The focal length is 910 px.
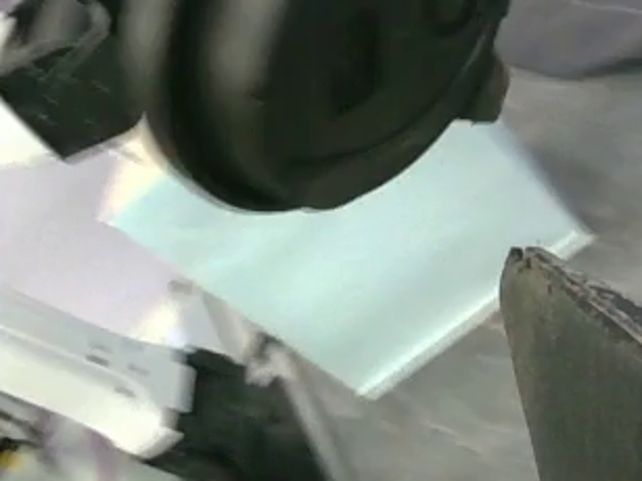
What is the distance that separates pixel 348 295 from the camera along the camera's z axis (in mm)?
648

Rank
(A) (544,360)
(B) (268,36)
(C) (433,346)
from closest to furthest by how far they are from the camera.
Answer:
(A) (544,360), (B) (268,36), (C) (433,346)

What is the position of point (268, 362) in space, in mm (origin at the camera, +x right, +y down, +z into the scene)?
(-47, 106, 807)

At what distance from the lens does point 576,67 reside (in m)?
0.743

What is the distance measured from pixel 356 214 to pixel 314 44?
43.8 cm

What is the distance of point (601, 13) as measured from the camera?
0.747 m

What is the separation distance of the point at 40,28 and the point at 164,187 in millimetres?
205

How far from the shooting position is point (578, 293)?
4.81 inches

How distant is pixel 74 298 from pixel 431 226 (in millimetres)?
461

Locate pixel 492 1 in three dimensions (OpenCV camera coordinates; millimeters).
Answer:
(36, -51, 192)

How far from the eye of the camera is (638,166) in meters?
0.666

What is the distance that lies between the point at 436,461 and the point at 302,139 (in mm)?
509

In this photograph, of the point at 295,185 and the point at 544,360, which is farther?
the point at 295,185

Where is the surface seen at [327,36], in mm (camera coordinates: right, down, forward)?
(1, -39, 170)

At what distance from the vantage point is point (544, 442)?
0.134m

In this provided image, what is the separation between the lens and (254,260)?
607 millimetres

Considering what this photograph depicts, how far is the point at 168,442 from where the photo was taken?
23.70 inches

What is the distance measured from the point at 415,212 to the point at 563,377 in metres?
0.492

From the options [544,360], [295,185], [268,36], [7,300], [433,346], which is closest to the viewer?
[544,360]

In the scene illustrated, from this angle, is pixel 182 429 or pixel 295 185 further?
pixel 182 429

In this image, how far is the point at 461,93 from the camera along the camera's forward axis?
7.88 inches

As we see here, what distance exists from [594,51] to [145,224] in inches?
15.52
